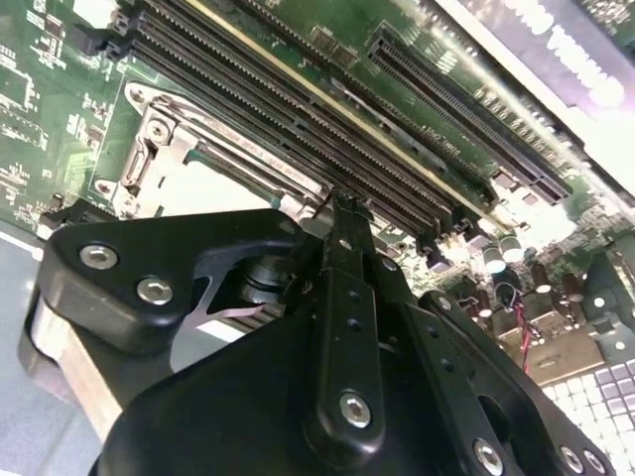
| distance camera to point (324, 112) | 13.8 centimetres |
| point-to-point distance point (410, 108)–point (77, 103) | 12.7 centimetres |
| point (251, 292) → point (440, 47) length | 9.4 centimetres |
